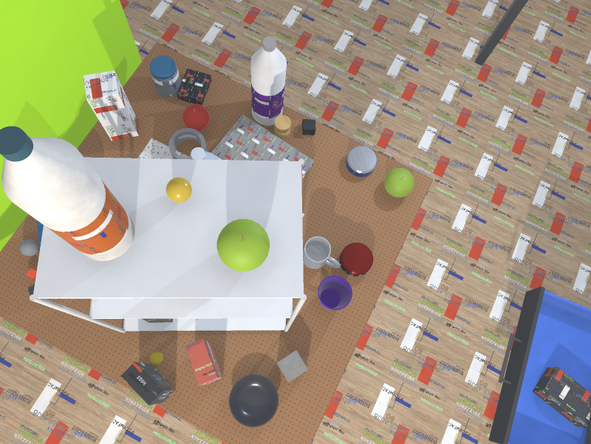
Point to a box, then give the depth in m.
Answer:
[111, 104], 1.213 m

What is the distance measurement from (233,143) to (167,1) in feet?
4.235

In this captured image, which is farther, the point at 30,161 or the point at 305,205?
the point at 305,205

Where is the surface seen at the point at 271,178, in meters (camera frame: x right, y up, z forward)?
(-0.039, 0.071, 0.812)

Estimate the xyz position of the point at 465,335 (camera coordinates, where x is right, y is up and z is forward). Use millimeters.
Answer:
(655, -438, 1917)

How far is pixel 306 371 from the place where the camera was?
122.2cm

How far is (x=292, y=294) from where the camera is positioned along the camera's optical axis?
29.78 inches

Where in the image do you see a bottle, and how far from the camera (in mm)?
(267, 82), 1216 mm

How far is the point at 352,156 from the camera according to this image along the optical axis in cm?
137.1

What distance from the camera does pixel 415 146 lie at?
2.151 meters

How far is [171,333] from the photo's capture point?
122.7 cm

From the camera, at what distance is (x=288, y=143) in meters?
1.380

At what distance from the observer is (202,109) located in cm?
135.0

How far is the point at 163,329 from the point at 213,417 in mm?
242

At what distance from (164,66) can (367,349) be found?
1.222 m

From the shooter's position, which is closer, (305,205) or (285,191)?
(285,191)

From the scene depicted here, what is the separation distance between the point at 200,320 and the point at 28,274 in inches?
17.29

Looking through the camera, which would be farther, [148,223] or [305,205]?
[305,205]

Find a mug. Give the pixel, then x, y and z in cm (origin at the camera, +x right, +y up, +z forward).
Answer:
[318,253], at (6.2, -8.3, 131.2)

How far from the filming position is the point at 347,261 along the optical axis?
1.279 metres

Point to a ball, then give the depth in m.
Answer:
(179, 189), 0.754 m
